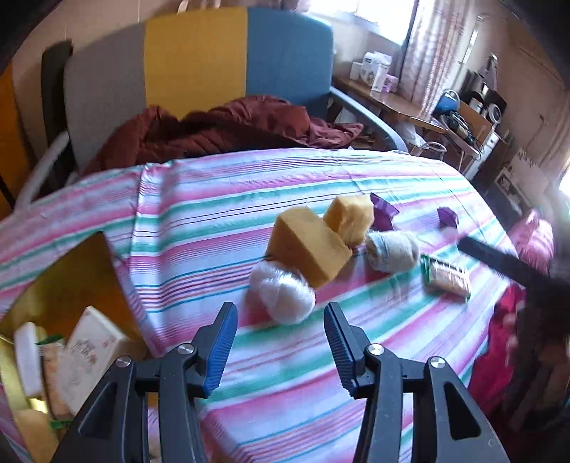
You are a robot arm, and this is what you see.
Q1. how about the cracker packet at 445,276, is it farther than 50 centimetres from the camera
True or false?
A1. false

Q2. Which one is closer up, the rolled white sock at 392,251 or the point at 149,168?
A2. the rolled white sock at 392,251

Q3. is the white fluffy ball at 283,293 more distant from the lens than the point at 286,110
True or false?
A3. false

